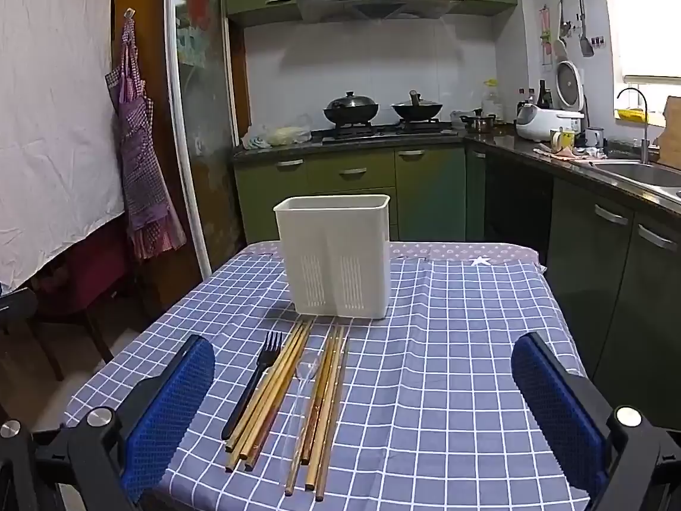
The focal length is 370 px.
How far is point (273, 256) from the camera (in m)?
0.73
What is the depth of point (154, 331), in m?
0.49
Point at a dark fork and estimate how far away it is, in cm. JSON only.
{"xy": [251, 384], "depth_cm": 37.8}
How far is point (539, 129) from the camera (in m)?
1.50
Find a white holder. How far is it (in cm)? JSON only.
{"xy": [332, 257], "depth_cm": 46.7}
